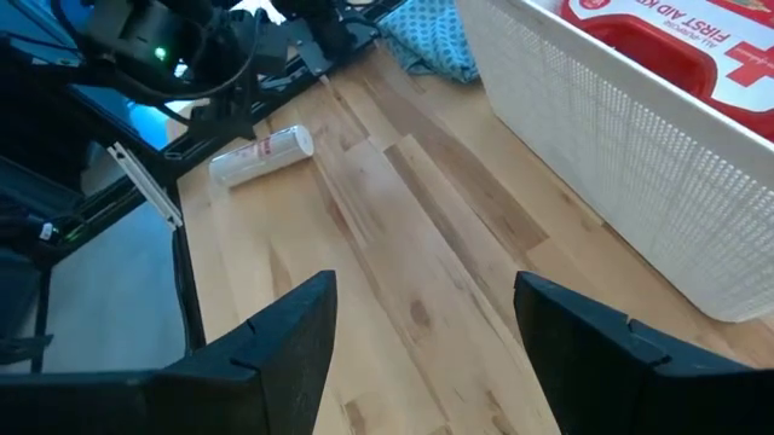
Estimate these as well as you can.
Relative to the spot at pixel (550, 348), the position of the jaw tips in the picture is higher.
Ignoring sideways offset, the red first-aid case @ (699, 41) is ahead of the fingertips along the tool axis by 269 millimeters.
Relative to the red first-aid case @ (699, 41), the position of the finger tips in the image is lower.
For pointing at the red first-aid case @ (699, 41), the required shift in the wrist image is up.
